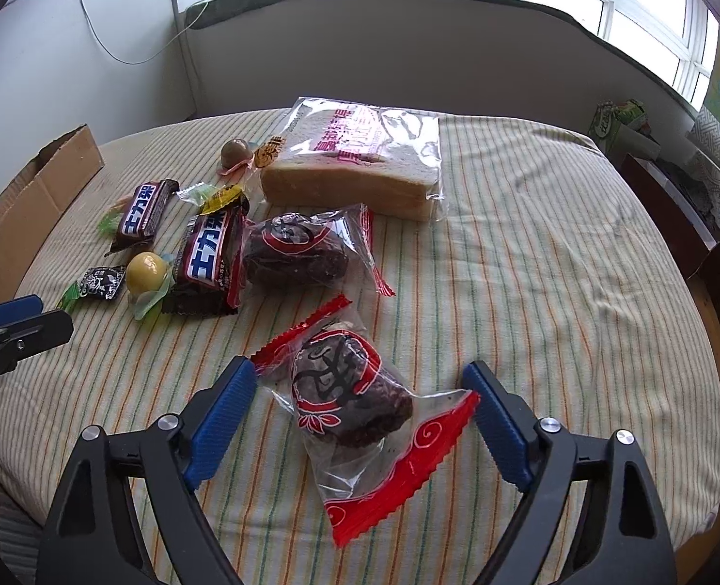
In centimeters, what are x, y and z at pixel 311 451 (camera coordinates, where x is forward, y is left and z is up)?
(8.7, 1.6, -5.2)

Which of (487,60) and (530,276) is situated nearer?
(530,276)

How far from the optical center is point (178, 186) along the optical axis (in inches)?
7.51

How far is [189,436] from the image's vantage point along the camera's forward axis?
0.06 metres

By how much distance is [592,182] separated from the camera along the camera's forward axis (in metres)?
0.20

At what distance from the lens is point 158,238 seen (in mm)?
165

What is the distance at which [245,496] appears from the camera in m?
0.09

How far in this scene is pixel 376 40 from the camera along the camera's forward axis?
0.47 meters

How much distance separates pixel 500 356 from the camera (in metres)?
0.12

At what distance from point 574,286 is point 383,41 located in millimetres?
633

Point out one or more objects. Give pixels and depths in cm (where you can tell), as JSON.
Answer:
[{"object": "green carton", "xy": [616, 117]}, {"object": "red-trimmed dark cake packet", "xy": [350, 398], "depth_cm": 8.6}]

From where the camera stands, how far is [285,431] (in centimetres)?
10.3

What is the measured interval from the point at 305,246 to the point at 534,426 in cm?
10.6

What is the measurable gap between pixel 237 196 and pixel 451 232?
0.12 meters

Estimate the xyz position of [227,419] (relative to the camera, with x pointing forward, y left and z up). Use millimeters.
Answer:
(85, 43, -42)

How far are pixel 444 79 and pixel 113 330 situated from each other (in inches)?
28.47

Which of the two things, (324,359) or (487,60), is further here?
(487,60)

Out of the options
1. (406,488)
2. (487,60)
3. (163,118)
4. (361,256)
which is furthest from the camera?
(163,118)
